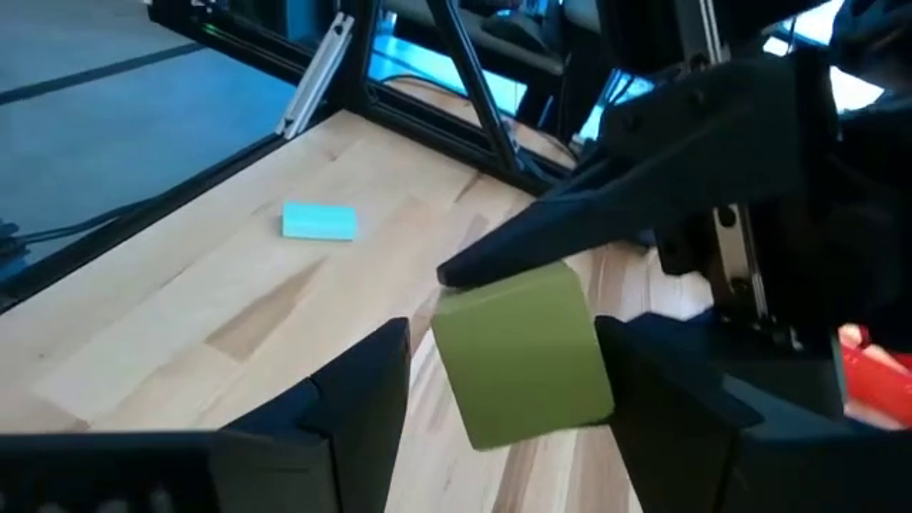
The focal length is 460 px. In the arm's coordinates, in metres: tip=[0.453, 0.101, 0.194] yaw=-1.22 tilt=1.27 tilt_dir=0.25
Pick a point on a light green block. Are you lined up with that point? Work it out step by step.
Light green block: pixel (520, 358)
Spot straight below the gripper: (509, 337)
Error right in the image: about -0.001 m
Error up in the image: about -0.011 m
Image right, in the arm's axes = (cos(yaw), sin(yaw)) = (cos(-1.22), sin(-1.22)) = (0.344, -0.939)
Image up, in the arm's axes = (-sin(yaw), cos(yaw)) = (0.939, 0.344)
Move = error right * image right + error up * image up = -0.001 * (0.344, -0.939) + (-0.011) * (0.939, 0.344) = (-0.011, -0.003) m
Target = tip + move = (0.453, 0.101) + (-0.011, -0.003) = (0.442, 0.098) m
Distance to move = sqrt((-0.011)^2 + (-0.003)^2) = 0.011 m
Lined up (within 0.02 m)? 0.011 < 0.02, so yes
